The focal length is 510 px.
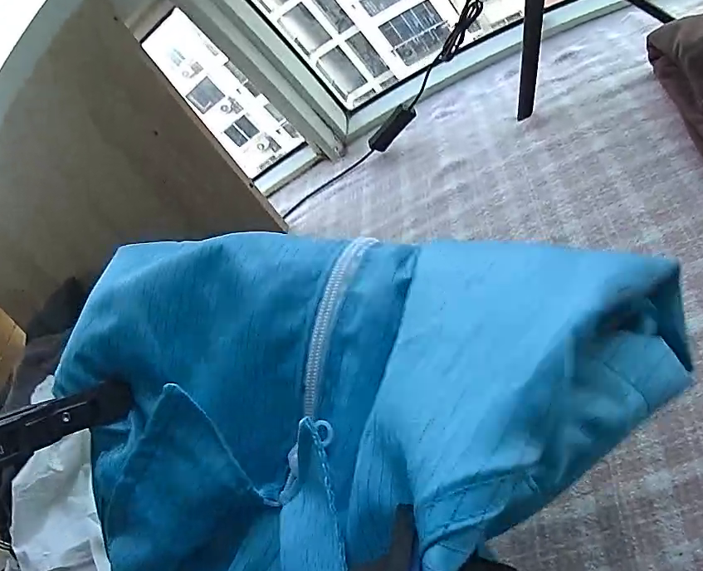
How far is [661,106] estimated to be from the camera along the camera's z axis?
1.197 feet

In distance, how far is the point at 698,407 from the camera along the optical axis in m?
0.210

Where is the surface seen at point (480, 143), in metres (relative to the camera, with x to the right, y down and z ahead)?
(0.123, -0.146, 0.488)

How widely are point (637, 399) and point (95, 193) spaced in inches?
26.32

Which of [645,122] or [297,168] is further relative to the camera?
[297,168]

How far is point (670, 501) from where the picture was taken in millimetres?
192

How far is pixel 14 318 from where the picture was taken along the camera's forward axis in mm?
753

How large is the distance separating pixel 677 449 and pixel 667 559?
57 mm

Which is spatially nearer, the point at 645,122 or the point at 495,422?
the point at 495,422

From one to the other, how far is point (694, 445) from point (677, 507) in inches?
1.32

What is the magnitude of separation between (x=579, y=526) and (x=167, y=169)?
571mm

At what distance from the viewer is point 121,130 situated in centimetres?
55.8

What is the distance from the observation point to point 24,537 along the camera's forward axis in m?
0.431

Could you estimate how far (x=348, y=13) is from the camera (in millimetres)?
604

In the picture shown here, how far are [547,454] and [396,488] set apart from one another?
0.119 ft

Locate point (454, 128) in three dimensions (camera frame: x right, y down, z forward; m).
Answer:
(0.107, -0.177, 0.540)

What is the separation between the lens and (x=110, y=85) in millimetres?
526

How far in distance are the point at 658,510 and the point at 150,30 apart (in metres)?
0.710

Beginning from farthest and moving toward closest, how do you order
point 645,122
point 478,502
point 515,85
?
point 515,85 → point 645,122 → point 478,502

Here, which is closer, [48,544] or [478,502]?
[478,502]

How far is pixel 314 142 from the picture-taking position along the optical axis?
674mm

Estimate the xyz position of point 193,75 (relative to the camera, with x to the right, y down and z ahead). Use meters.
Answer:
(-0.219, -0.290, 0.632)

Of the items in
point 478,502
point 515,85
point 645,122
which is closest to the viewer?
point 478,502
